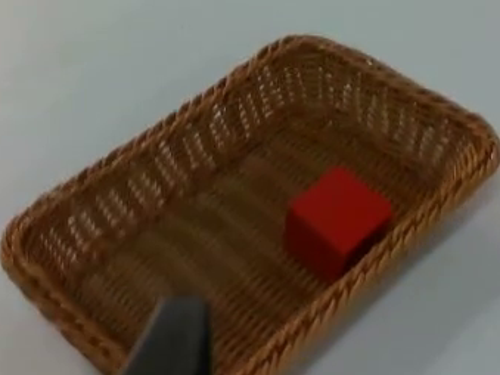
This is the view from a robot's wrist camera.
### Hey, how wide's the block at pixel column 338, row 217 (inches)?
Approx. 2.6 inches.

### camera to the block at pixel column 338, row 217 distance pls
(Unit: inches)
Approx. 21.4 inches.

